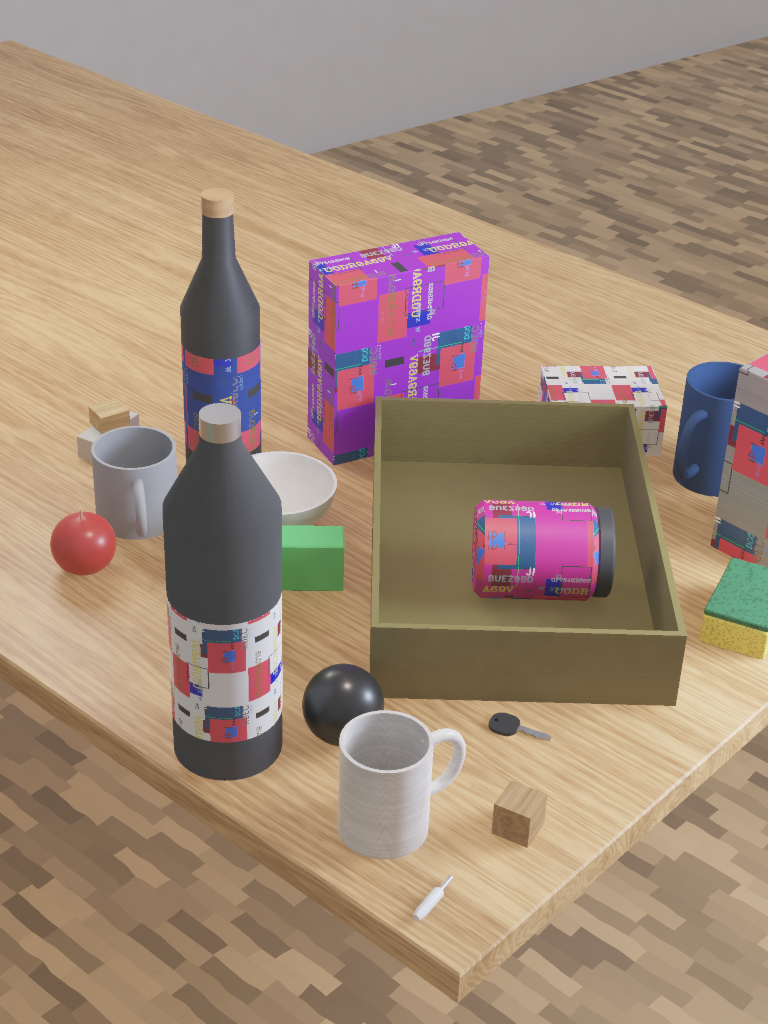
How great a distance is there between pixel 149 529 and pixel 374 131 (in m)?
3.310

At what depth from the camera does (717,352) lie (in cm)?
198.9

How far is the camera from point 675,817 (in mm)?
2555

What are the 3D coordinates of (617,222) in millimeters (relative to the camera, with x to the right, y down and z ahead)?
(589, -731, 4343)

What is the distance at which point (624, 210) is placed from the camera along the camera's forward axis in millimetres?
4407

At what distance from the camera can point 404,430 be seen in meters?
1.743

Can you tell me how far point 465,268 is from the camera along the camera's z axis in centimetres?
170.6

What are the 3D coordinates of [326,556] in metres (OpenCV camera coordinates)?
(-0.052, 0.040, 1.555)

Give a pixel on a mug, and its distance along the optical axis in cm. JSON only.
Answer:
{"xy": [133, 488], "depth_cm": 159.0}

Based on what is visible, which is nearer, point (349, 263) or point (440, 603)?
point (440, 603)

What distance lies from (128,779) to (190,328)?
44.97 inches

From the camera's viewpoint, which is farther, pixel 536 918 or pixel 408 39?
pixel 408 39

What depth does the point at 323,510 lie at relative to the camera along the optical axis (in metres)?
1.628

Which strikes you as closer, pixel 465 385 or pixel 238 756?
pixel 238 756

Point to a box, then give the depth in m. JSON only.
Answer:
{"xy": [391, 334], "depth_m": 1.705}

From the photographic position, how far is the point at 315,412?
5.798 feet

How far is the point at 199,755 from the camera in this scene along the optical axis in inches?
53.33

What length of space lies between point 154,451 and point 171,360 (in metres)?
0.287

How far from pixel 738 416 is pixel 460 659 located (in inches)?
14.29
